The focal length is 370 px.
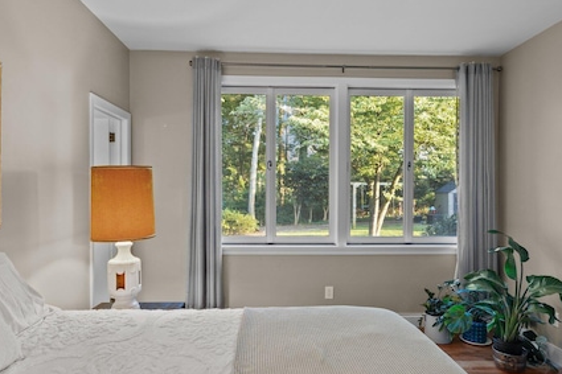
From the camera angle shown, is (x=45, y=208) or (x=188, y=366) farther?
(x=45, y=208)

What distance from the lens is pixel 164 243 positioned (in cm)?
340

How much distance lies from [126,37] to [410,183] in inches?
112

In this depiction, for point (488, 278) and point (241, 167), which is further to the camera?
point (241, 167)

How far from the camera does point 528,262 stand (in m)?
3.13

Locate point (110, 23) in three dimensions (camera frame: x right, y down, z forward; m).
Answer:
(-1.29, -1.25, 2.86)

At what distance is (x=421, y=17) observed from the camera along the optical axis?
2.69 m

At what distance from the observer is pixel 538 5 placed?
8.23 ft

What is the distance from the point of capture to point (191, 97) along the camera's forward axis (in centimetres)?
338

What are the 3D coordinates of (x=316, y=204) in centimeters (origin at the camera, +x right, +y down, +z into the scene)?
(34, 16, 356)

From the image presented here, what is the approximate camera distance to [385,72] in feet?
11.3

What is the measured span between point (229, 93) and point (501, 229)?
9.36ft

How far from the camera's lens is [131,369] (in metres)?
1.27

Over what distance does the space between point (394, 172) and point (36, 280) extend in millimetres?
2928

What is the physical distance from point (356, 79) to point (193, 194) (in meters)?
1.81

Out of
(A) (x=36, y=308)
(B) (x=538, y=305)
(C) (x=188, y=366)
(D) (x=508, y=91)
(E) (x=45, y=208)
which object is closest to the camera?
(C) (x=188, y=366)

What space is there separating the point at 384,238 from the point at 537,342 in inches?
55.7

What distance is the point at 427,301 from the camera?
3.27 metres

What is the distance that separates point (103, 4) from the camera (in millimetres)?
2572

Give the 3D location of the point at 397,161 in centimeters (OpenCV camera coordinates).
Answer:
(112, -24, 358)

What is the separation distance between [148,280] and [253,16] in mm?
2396

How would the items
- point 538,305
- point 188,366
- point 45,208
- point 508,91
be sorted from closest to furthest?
point 188,366
point 45,208
point 538,305
point 508,91
